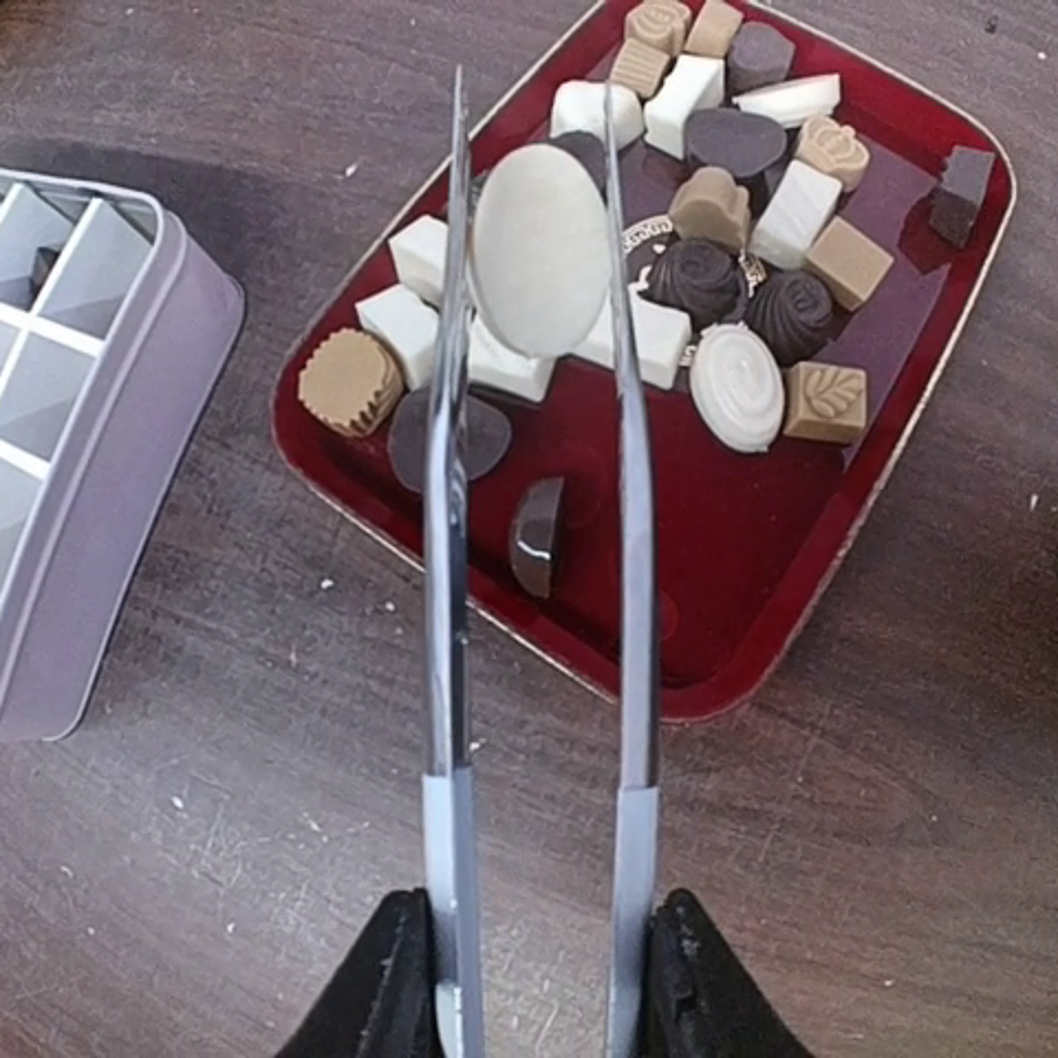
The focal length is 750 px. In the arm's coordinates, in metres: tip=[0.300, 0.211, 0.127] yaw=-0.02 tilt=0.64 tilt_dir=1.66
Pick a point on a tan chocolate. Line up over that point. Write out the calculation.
Tan chocolate: at (823, 391)
Where the gripper would land: (575, 799)
Gap right in the picture ≈ 0.076 m
Gap up in the picture ≈ 0.113 m
Picture right, in the arm's axes = (cos(yaw), sin(yaw)) = (cos(-0.02), sin(-0.02)) = (1.000, -0.020)
Picture up, in the arm's axes = (-sin(yaw), cos(yaw)) = (0.020, 1.000)
Move = gap right * picture right + gap up * picture up = 0.076 * (1.000, -0.020) + 0.113 * (0.020, 1.000) = (0.078, 0.111) m
New position = tip + move = (0.300, 0.211) + (0.078, 0.111) = (0.378, 0.322) m
Length of the move = sqrt(0.078^2 + 0.111^2) = 0.136 m
Already lined up (within 0.02 m)? 0.136 >= 0.02, so no
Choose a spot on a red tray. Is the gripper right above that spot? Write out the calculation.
Red tray: at (754, 527)
Where the gripper would land: (575, 799)
Gap right in the picture ≈ 0.055 m
Gap up in the picture ≈ 0.077 m
Picture right, in the arm's axes = (cos(yaw), sin(yaw)) = (cos(-0.02), sin(-0.02)) = (1.000, -0.020)
Picture up, in the arm's axes = (-sin(yaw), cos(yaw)) = (0.020, 1.000)
Move = gap right * picture right + gap up * picture up = 0.055 * (1.000, -0.020) + 0.077 * (0.020, 1.000) = (0.057, 0.076) m
New position = tip + move = (0.300, 0.211) + (0.057, 0.076) = (0.357, 0.287) m
Length of the move = sqrt(0.057^2 + 0.076^2) = 0.095 m
Lined up (within 0.02 m)? 0.095 >= 0.02, so no
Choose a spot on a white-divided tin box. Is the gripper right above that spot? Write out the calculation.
White-divided tin box: at (25, 331)
Where the gripper would land: (575, 799)
Gap right in the picture ≈ -0.166 m
Gap up in the picture ≈ 0.138 m
Picture right, in the arm's axes = (cos(yaw), sin(yaw)) = (cos(-0.02), sin(-0.02)) = (1.000, -0.020)
Picture up, in the arm's axes = (-sin(yaw), cos(yaw)) = (0.020, 1.000)
Move = gap right * picture right + gap up * picture up = -0.166 * (1.000, -0.020) + 0.138 * (0.020, 1.000) = (-0.163, 0.141) m
New position = tip + move = (0.300, 0.211) + (-0.163, 0.141) = (0.137, 0.352) m
Length of the move = sqrt((-0.163)^2 + 0.141^2) = 0.216 m
Lined up (within 0.02 m)? 0.216 >= 0.02, so no
